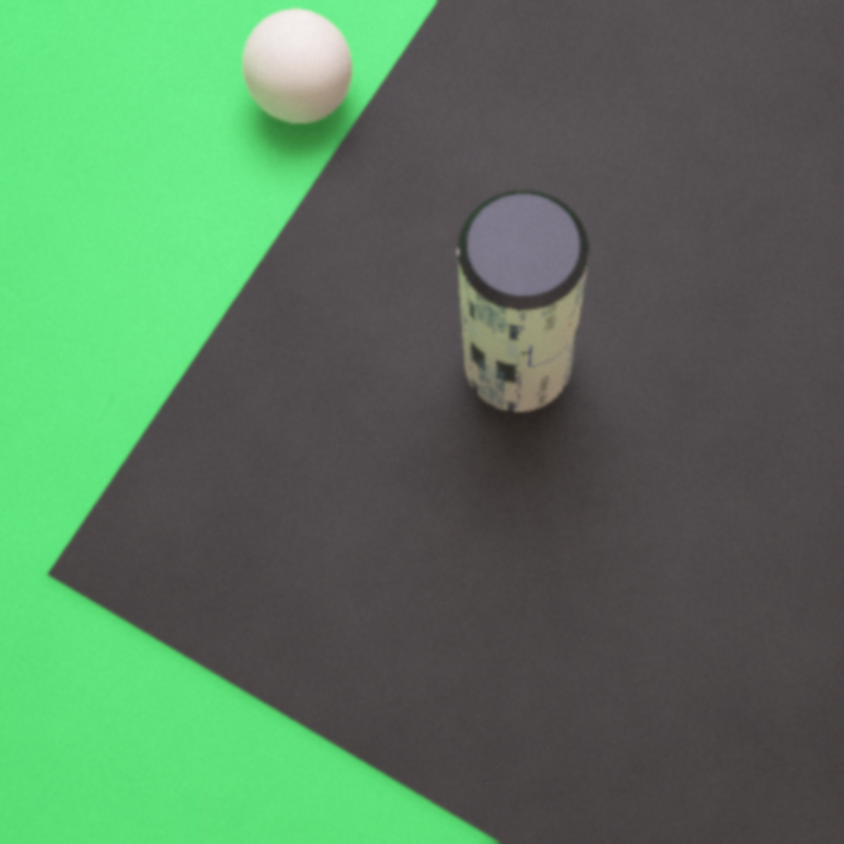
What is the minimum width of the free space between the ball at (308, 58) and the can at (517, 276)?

0.138 m

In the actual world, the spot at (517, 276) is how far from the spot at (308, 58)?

0.206 m

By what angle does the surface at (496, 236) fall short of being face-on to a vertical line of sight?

0 deg

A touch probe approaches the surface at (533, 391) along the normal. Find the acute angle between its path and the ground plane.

0 deg

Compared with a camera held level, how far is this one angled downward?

71 deg

